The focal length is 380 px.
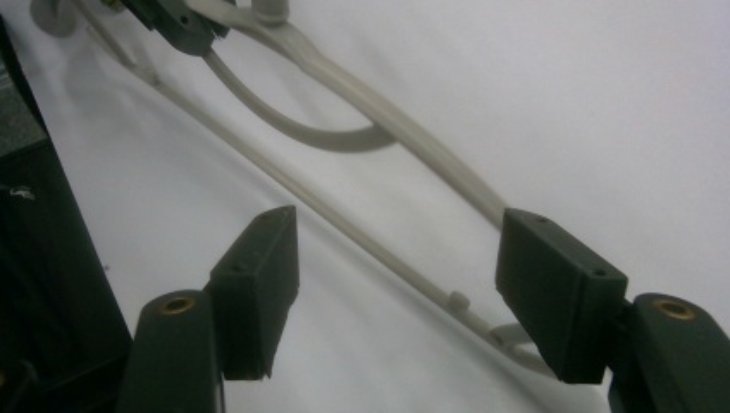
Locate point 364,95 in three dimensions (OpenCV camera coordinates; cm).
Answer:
(0.0, -7.5, 25.5)

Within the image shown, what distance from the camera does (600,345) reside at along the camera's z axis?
0.246 ft

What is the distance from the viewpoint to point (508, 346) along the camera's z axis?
0.196 m

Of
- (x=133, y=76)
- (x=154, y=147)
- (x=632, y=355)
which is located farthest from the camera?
(x=133, y=76)

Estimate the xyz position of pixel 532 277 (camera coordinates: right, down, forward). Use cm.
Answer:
(4.0, 1.7, 8.9)

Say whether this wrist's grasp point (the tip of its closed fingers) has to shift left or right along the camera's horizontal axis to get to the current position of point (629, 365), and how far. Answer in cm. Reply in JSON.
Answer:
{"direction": "right", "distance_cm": 4.0}

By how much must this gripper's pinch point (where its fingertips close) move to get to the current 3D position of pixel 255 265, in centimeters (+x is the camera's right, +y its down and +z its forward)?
(-3.0, 0.5, -3.9)

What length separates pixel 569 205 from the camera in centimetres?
22.7

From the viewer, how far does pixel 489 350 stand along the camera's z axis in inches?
7.70

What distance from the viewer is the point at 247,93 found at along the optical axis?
262 mm

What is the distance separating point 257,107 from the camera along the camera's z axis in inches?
10.13

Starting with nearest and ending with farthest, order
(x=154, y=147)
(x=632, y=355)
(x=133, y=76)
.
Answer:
(x=632, y=355)
(x=154, y=147)
(x=133, y=76)

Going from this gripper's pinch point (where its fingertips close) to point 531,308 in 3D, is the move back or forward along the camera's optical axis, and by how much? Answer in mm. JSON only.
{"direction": "back", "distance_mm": 23}

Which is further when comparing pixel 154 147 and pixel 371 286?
pixel 154 147

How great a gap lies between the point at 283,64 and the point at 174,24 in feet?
0.408

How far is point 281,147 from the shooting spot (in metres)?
0.245

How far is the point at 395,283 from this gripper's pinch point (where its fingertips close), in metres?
0.105

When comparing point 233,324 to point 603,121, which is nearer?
point 233,324

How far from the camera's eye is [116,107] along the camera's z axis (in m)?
0.258

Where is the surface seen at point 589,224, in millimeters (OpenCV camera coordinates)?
(134, 11, 222)

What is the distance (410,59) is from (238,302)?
24.6cm

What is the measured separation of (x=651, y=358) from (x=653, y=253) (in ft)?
0.644

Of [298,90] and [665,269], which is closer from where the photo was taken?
[665,269]

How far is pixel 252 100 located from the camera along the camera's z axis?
0.259 metres

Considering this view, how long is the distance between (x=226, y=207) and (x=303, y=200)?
4.7 centimetres

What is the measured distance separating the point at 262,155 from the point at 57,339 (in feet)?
0.636

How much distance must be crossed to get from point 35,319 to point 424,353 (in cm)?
27.1
